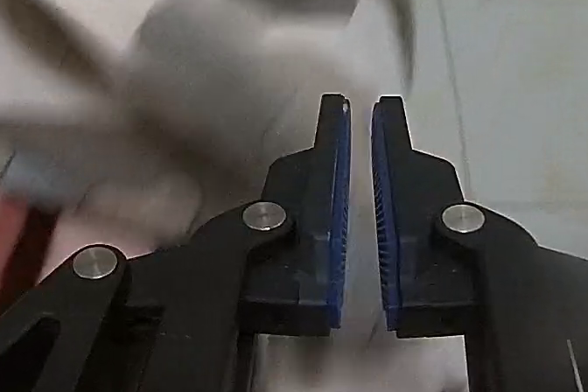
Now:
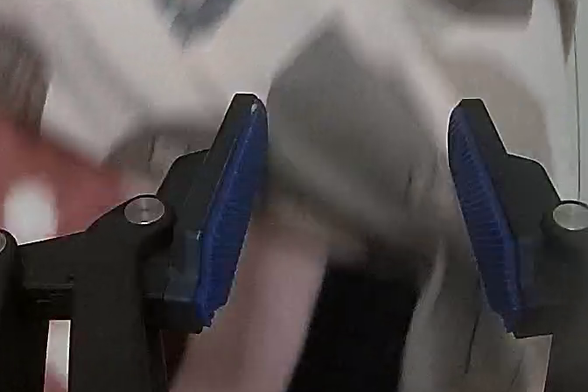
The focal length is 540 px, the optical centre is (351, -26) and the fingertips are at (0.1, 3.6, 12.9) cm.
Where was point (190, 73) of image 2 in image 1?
[16, 75]
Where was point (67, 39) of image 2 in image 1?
out of view
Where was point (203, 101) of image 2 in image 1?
[29, 99]
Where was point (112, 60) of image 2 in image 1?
out of view
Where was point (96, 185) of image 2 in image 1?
out of view
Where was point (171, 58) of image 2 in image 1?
out of view
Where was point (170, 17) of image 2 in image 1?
out of view
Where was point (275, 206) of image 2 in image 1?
[98, 197]
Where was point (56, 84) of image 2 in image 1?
out of view
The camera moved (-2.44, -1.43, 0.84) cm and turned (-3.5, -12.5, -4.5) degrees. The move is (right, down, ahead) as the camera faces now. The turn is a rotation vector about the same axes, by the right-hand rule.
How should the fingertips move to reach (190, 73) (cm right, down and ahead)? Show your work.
Same point in image 1: (16, 75)
Lens distortion: too large to triangulate
Depth by eye ≈ 15.2 cm
Right of the camera ≈ -4.7 cm
Down from the camera ≈ 2.9 cm
From the fingertips = (right, down, depth) − fingertips = (-4.7, 2.9, 15.2) − (0.1, 3.6, 12.9) = (-4.8, -0.7, 2.3) cm
Would the fingertips close on that exact spot? no
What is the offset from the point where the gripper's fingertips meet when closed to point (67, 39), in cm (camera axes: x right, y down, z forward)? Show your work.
Same point in image 1: out of view, so can't triangulate
Depth by eye ≈ 14.6 cm
Right of the camera ≈ -8.5 cm
Down from the camera ≈ 2.0 cm
From the fingertips = (right, down, depth) − fingertips = (-8.5, 2.0, 14.6) − (0.1, 3.6, 12.9) = (-8.6, -1.6, 1.7) cm
Would the fingertips close on that exact spot? no
